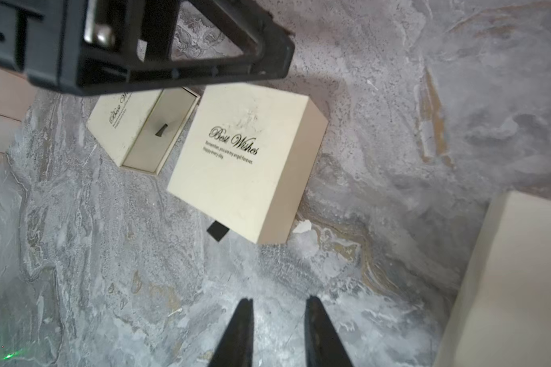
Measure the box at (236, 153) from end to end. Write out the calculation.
True span ≈ 8.4 cm
Opposite edges: (187, 136), (307, 178)
Span in pixels = √((307 − 187)² + (178 − 136)²) = 127 px
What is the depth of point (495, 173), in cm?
12.8
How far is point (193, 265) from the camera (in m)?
0.199
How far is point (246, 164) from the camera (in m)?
0.154
